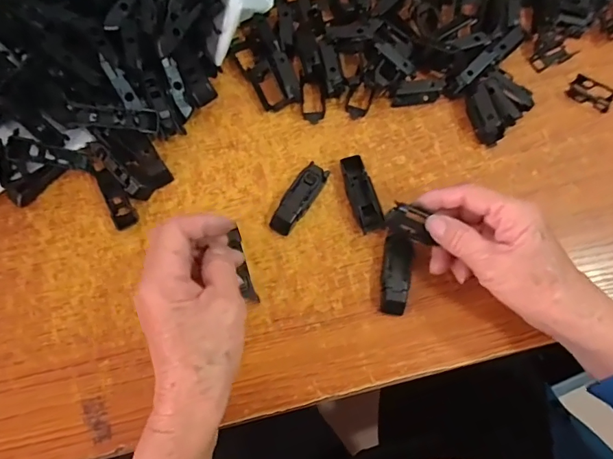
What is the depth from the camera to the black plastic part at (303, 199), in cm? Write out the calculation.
Opposite edges: (320, 167), (275, 232)
Physical size across the view ~ 6.7 cm
Size in pixels = sqrt((320 - 275)**2 + (232 - 167)**2) = 79 px
Focal length ~ 440 px
Depth = focal length * physical size / size in pixels = 440 * 6.7 / 79 = 37.3 cm
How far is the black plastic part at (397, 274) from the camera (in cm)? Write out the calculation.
Opposite edges: (400, 235), (392, 315)
Physical size across the view ~ 6.5 cm
Size in pixels = sqrt((400 - 392)**2 + (315 - 235)**2) = 80 px
Depth = focal length * physical size / size in pixels = 440 * 6.5 / 80 = 35.8 cm
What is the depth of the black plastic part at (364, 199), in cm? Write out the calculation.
Opposite edges: (348, 156), (374, 230)
Physical size across the view ~ 6.7 cm
Size in pixels = sqrt((374 - 348)**2 + (230 - 156)**2) = 78 px
Depth = focal length * physical size / size in pixels = 440 * 6.7 / 78 = 37.8 cm
